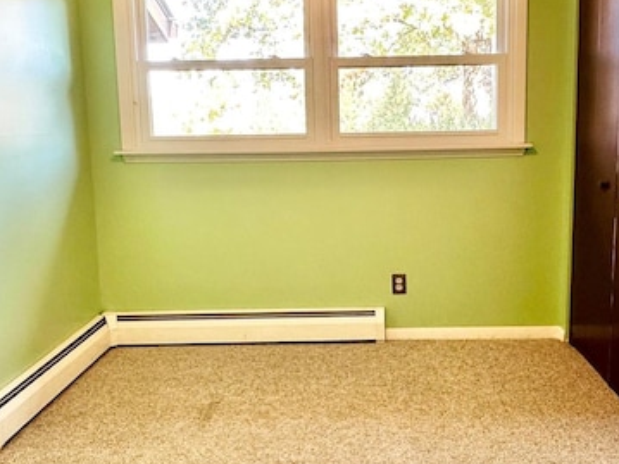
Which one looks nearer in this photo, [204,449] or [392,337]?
[204,449]

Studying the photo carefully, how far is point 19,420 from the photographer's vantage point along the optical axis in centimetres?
241

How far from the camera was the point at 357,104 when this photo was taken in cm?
302

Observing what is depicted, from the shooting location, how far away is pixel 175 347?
3254 mm

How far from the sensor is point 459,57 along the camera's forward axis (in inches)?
114

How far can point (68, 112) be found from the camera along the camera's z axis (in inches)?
116

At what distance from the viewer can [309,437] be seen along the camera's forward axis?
88.6 inches

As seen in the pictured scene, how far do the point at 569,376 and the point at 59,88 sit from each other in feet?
9.42

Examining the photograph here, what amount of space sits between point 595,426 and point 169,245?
231 cm

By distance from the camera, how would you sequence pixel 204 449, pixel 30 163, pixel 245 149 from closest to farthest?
1. pixel 204 449
2. pixel 30 163
3. pixel 245 149

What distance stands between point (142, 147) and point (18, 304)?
105 cm

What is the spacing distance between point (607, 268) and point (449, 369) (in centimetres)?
90

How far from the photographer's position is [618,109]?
2.34 m

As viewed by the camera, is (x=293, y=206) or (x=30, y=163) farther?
(x=293, y=206)

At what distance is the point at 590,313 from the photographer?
271 cm

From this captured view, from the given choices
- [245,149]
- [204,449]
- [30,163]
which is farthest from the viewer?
[245,149]

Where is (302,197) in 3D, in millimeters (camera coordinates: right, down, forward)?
(-30, -196, 3128)

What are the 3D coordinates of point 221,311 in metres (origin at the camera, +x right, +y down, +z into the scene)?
(-0.49, 0.45, 3.29)

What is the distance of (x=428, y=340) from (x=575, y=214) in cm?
106

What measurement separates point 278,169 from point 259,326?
89 cm

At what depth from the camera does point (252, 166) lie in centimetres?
312

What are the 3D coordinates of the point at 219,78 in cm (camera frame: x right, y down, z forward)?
(-48, -84, 307)

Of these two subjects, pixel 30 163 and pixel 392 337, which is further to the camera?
pixel 392 337
